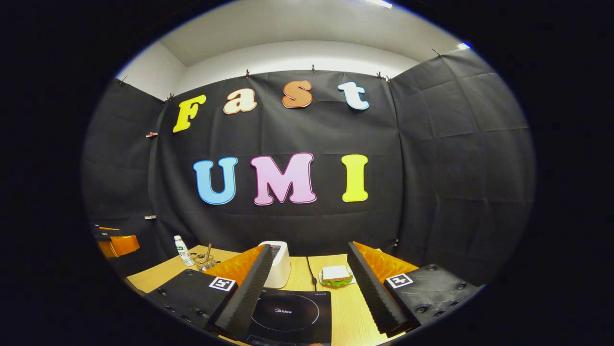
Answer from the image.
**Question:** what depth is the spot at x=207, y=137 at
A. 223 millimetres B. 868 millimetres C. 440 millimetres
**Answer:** B. 868 millimetres

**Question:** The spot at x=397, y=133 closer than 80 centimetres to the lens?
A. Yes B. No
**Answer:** B. No

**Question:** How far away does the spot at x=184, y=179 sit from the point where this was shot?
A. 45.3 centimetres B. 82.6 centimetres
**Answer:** B. 82.6 centimetres

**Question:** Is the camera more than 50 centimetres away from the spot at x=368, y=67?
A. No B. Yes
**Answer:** B. Yes

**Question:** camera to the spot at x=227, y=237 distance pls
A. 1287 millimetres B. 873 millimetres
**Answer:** B. 873 millimetres

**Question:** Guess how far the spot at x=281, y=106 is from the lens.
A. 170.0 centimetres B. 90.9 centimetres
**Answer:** B. 90.9 centimetres

